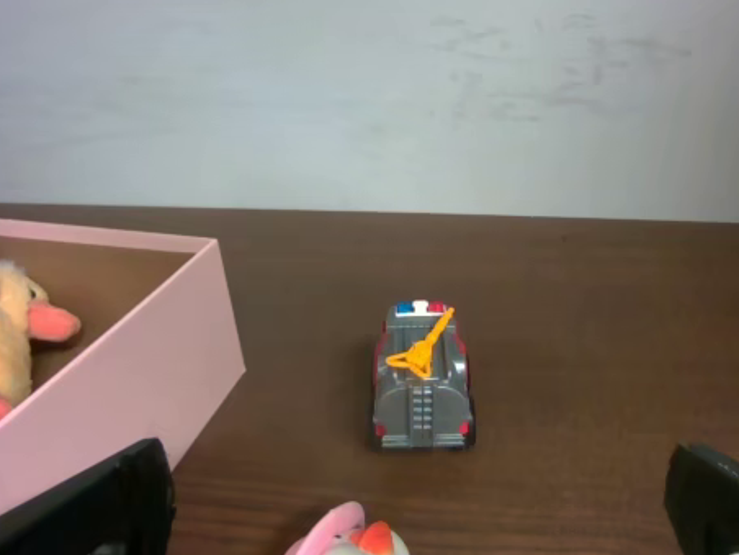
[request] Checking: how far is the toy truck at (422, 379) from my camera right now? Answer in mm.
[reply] 272 millimetres
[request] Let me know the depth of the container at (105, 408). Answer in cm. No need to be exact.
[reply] 25 centimetres
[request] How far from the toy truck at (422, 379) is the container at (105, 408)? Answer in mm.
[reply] 148 millimetres
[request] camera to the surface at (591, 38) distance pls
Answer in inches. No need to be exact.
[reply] 20 inches
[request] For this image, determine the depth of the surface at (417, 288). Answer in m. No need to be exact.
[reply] 0.47 metres
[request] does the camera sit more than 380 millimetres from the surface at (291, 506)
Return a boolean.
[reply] false
